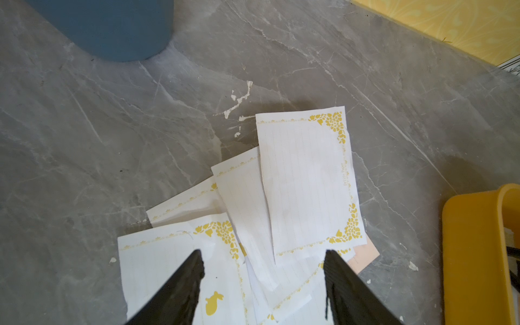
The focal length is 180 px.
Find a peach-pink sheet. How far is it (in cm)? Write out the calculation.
Location: (366, 257)
Endpoints: (355, 247), (369, 263)
Size in the image = √((369 − 355)² + (263 − 247)²) = 21 px
True size ≈ 2.2 cm
Distance from the camera = focal length × true size / size in the image = 180 × 2.2 / 21 = 18.9 cm
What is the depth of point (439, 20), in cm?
37.3
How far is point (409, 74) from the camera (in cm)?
32.3
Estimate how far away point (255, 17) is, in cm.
26.1
